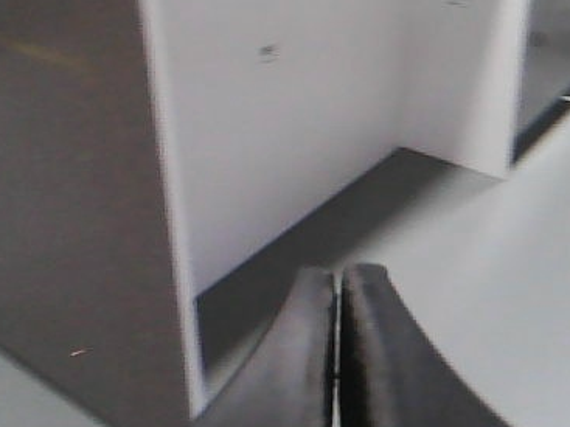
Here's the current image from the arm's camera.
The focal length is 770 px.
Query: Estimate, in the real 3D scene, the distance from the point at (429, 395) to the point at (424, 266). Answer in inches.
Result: The estimated distance from the point at (424, 266) to the point at (429, 395) is 63.0 inches.
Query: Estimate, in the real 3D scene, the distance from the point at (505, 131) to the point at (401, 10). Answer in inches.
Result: The estimated distance from the point at (401, 10) to the point at (505, 131) is 15.9 inches.
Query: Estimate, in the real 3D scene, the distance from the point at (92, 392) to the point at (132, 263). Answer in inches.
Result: The estimated distance from the point at (132, 263) to the point at (92, 392) is 9.7 inches.
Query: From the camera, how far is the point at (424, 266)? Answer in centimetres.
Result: The point at (424, 266) sits 165.5 centimetres from the camera.
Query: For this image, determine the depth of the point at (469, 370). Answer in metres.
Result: Relative to the camera, the point at (469, 370) sits at a depth of 1.274 metres.
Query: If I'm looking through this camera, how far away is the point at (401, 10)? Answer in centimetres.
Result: The z-distance from the camera to the point at (401, 10) is 187.8 centimetres.
